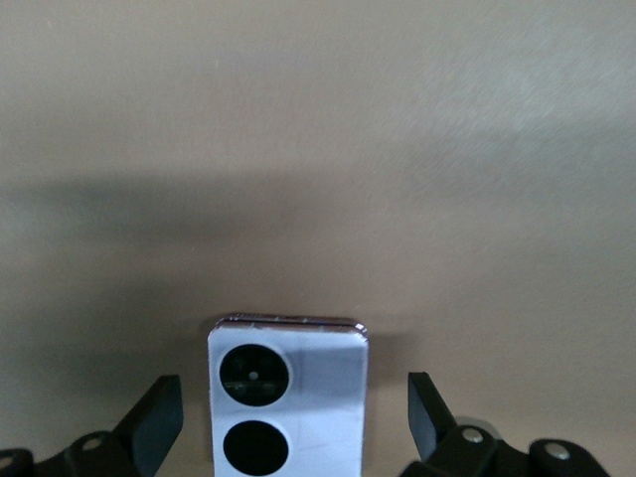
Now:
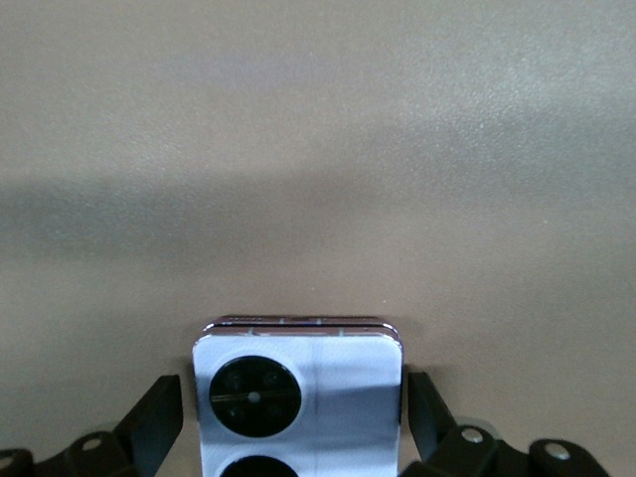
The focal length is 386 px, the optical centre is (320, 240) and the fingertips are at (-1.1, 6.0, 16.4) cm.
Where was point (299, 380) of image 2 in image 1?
[288, 364]
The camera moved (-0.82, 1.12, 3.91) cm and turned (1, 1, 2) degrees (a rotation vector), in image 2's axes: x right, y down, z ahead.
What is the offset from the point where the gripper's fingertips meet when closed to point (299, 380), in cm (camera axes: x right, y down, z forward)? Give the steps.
Same point in image 1: (288, 364)
Lens distortion: small, but the parallax is too slight for a reliable depth
Depth by eye ≈ 12.9 cm
Right of the camera = (x - centre x) * depth / focal length = (299 - 320) * 12.9 / 386 = -0.7 cm
Down from the camera = (y - centre y) * depth / focal length = (380 - 240) * 12.9 / 386 = 4.7 cm
From the fingertips = (right, down, depth) - fingertips = (-0.7, 4.7, 12.9) - (-1.1, 6.0, 16.4) = (0.4, -1.3, -3.5) cm
Is that point where the fingertips would close? maybe
